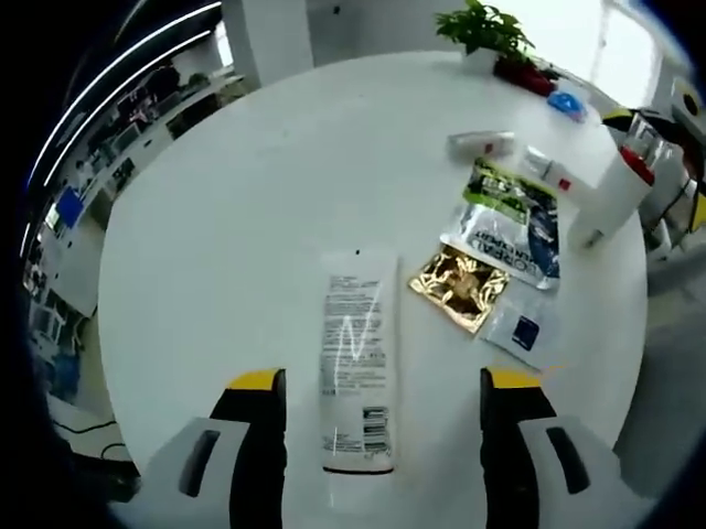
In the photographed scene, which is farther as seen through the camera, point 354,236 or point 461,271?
point 354,236

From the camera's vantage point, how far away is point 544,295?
0.164m

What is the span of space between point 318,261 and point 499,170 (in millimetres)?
242

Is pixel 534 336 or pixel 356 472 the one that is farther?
pixel 534 336

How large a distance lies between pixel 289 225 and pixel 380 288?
11.9 centimetres

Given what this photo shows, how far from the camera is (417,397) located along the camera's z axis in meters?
0.137

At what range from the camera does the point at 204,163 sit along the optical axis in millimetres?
312

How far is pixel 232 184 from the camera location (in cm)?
26.1

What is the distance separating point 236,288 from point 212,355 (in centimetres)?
6.5

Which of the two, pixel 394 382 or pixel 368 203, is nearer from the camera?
pixel 394 382

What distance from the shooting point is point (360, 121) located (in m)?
0.320

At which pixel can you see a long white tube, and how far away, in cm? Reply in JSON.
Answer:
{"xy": [356, 360], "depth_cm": 12.7}

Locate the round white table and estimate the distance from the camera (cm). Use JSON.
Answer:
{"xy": [243, 198], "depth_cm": 24.2}

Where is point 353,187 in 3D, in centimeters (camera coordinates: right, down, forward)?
(-2.5, -8.9, 23.5)

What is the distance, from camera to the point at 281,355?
0.154m

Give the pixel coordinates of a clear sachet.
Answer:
(525,327)

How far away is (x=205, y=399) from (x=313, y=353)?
0.362 feet

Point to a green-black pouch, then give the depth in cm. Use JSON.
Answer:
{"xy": [510, 224], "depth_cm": 19.9}

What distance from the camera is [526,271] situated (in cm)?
17.4

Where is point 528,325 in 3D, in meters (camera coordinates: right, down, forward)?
(0.120, 0.042, 0.153)

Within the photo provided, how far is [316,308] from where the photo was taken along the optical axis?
17.2 cm

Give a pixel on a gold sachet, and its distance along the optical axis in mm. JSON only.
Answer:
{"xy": [459, 288], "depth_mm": 173}

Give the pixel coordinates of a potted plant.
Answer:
(489, 32)
